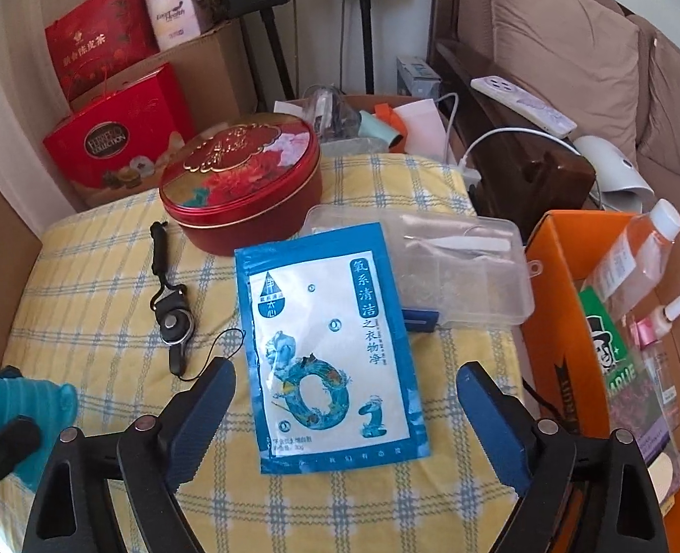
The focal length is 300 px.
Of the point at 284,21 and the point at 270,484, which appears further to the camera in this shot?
the point at 284,21

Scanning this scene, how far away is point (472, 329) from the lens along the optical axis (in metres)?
0.152

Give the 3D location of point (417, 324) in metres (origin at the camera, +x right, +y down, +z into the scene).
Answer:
(0.039, 0.024, 0.148)

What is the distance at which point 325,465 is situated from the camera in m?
0.120

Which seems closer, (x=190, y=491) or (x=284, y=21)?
(x=190, y=491)

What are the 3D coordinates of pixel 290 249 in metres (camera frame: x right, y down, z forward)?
(-0.025, -0.014, 0.155)

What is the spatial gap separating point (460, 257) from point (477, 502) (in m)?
0.127

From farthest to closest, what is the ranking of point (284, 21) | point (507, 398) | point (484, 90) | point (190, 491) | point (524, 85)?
point (284, 21) → point (524, 85) → point (484, 90) → point (190, 491) → point (507, 398)

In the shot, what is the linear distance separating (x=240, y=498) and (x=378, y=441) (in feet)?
0.243

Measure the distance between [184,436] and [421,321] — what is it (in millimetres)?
116

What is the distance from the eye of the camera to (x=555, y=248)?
0.171 meters

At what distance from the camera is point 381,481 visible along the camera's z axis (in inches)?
4.51

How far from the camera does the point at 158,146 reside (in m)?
0.479

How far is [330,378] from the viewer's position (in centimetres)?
13.1

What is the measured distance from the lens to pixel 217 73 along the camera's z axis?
469 millimetres

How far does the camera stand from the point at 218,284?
0.183m

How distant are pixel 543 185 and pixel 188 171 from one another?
35.3cm

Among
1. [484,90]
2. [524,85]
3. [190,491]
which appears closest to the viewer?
[190,491]

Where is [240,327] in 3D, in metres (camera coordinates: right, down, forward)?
(-0.056, 0.029, 0.164)

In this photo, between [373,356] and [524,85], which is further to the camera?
[524,85]

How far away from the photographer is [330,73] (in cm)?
78.5

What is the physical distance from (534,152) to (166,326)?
1.300 ft

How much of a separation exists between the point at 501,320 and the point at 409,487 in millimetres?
94
